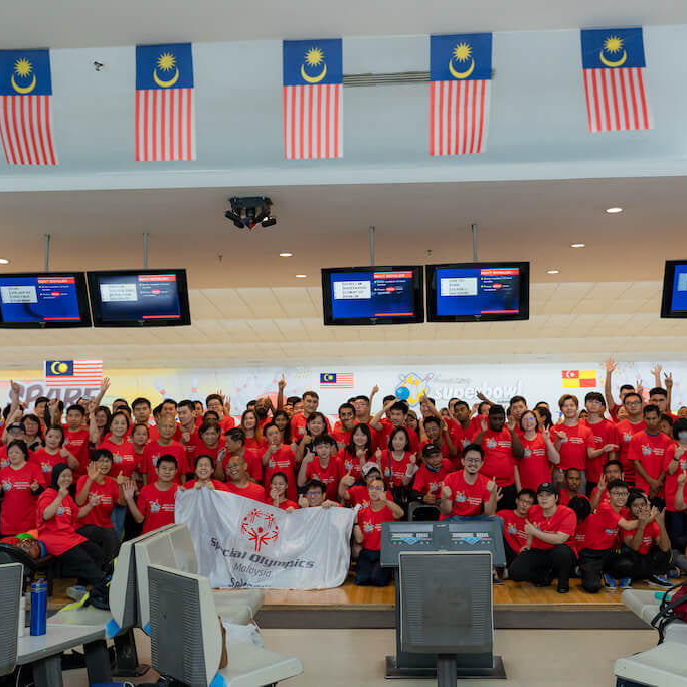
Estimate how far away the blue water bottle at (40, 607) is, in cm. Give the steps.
Edge pixels: (39, 579), (37, 635)
Actual size ≈ 28.7 cm
Size in pixels = √((39 − 37)² + (635 − 579)²) = 56 px
Focal length ≈ 710 px
Depth = focal length × actual size / size in pixels = 710 × 28.7 / 56 = 363.9 cm
